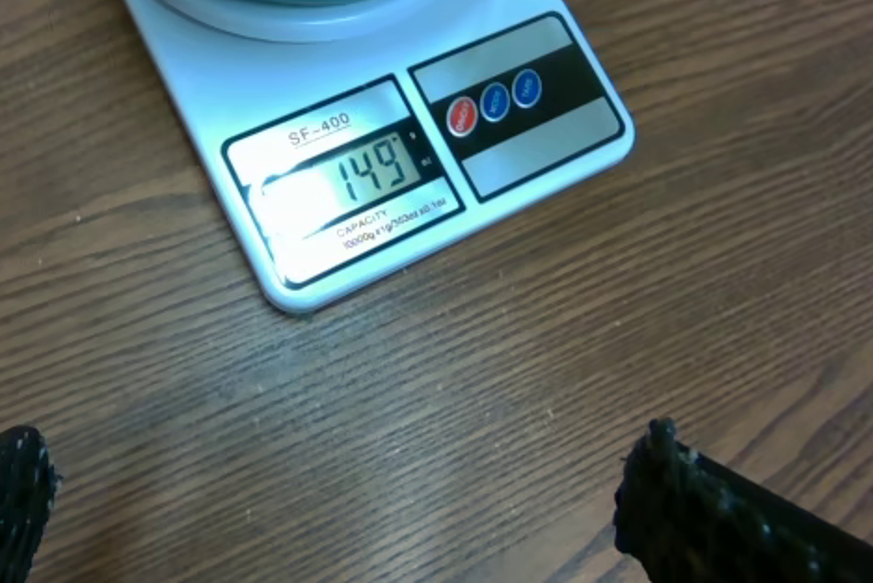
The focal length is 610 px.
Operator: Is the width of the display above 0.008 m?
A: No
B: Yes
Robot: B
